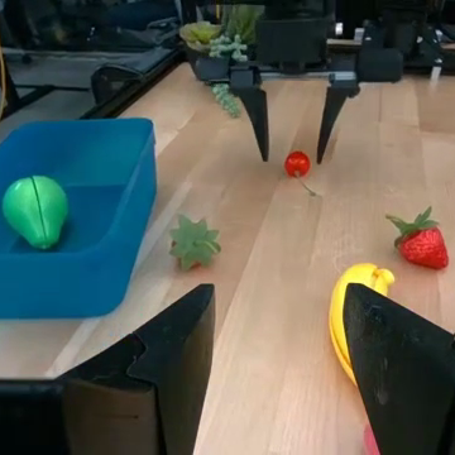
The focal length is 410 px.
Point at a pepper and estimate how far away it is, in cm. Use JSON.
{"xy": [34, 207], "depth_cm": 31.7}
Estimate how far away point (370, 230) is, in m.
0.341
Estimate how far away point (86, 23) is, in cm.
336.3
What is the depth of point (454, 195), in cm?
37.6
